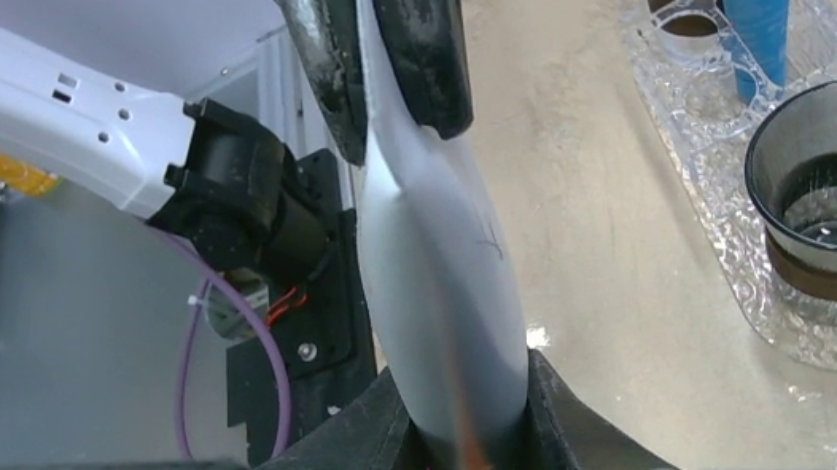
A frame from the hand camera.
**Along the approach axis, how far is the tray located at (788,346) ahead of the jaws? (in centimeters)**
10.9 centimeters

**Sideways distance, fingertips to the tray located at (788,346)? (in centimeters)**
right by 16.8 centimeters

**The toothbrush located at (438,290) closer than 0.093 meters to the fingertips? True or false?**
true

